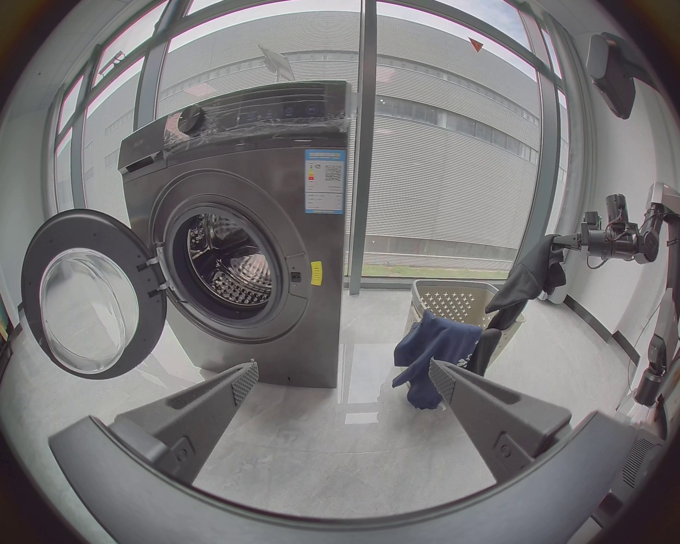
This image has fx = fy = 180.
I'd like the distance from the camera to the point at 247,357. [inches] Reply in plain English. The point at 247,357 appears at a camera distance of 20.8 in.
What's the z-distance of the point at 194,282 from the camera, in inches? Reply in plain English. The distance from the camera to the point at 194,282 comes out to 18.3 in.
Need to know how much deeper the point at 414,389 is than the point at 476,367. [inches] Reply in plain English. The depth gap between the point at 476,367 and the farther point at 414,389 is 3.0 in.
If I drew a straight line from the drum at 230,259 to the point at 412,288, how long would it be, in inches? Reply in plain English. The drum at 230,259 and the point at 412,288 are 23.7 in apart.
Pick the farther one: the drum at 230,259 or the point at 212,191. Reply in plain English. Comparing how far the drum at 230,259 and the point at 212,191 are from the camera, the farther is the drum at 230,259.
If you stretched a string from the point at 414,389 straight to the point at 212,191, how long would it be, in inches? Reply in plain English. The real-world distance between the point at 414,389 and the point at 212,191 is approximately 30.1 in.
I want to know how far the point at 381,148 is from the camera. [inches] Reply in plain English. The point at 381,148 is at a depth of 36.4 in.
